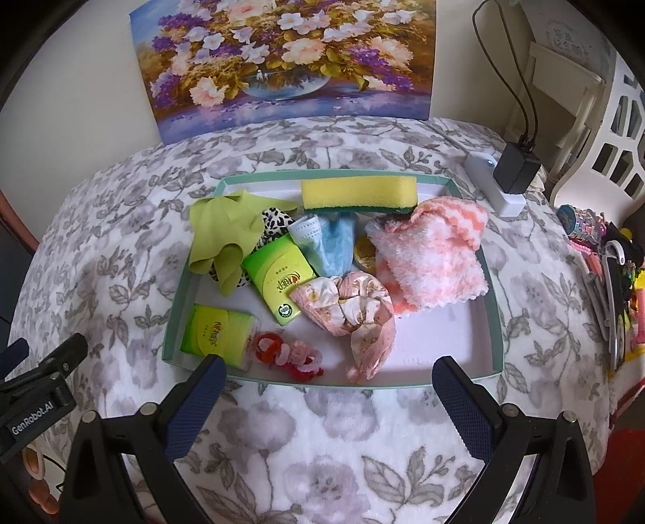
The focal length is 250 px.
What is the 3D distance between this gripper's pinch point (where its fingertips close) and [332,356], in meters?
0.077

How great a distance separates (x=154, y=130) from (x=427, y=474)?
2.716 feet

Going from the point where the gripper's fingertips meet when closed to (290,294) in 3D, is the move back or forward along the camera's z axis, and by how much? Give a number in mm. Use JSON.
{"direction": "forward", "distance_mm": 57}

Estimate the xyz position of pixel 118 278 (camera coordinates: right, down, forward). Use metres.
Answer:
(-0.292, -0.008, 0.257)

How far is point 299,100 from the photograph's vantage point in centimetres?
37.9

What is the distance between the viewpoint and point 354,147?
340 mm

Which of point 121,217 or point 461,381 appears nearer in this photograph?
point 461,381

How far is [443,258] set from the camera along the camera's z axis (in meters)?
0.173

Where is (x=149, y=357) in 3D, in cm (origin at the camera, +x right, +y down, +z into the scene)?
(-18.9, 7.9, 20.6)

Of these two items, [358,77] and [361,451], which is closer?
[361,451]

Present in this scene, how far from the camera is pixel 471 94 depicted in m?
0.367

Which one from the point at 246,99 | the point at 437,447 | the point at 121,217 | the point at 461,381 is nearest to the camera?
the point at 461,381

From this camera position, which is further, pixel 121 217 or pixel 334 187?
pixel 121 217

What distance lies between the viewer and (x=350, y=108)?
392mm

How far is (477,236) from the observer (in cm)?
17.3

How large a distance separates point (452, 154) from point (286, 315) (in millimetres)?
368

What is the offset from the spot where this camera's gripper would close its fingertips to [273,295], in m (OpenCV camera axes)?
(-0.044, -0.027, 0.067)

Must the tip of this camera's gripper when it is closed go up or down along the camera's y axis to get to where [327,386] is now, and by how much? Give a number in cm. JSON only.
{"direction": "down", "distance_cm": 3.7}

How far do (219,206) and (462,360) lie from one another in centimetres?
26.5

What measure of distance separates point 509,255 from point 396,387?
8.61 inches

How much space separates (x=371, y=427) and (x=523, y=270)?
250mm

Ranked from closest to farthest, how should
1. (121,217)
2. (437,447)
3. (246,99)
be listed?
1. (437,447)
2. (121,217)
3. (246,99)

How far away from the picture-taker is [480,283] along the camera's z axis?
0.175 m

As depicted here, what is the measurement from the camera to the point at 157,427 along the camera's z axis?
0.182 ft

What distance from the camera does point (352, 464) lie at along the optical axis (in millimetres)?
160

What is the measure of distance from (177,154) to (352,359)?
1.644ft

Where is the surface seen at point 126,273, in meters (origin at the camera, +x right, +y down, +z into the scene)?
(-0.276, -0.014, 0.260)
